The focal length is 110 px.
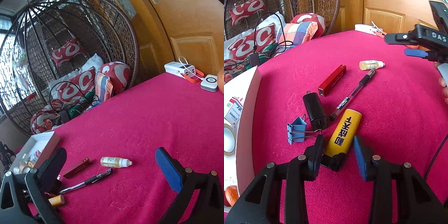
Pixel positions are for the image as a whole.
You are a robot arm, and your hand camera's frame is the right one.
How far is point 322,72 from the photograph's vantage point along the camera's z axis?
8.32 inches

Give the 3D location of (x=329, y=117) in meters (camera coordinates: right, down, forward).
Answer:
(-0.008, 0.007, 0.142)

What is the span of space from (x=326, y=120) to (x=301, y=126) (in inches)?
1.17

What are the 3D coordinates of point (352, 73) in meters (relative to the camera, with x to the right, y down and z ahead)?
(0.033, -0.080, 0.205)

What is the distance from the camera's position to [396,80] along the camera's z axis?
0.189 m

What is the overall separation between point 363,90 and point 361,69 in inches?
2.60

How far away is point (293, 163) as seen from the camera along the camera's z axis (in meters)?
0.068

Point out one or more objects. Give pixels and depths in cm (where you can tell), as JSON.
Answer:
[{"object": "red-and-white small box", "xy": [233, 110]}, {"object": "white cap", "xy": [380, 64], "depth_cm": 20.4}, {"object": "black plug-in charger block", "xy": [315, 111], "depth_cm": 11.9}, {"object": "clear-barrelled black pen", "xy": [352, 94]}, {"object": "blue metal binder clip", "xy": [296, 132], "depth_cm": 11.1}, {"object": "orange fruit", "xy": [231, 195]}]

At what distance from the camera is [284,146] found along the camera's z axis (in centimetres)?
12.2

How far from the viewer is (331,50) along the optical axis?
0.280m

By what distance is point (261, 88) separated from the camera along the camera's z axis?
19.7 cm

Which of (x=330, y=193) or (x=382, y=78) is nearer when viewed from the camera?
(x=330, y=193)

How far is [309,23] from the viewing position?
0.323 m

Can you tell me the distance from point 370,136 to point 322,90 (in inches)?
3.77

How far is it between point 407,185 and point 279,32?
0.775 meters

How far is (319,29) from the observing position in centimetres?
34.9

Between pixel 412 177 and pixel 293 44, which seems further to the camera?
pixel 293 44

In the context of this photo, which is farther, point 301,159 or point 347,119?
point 347,119
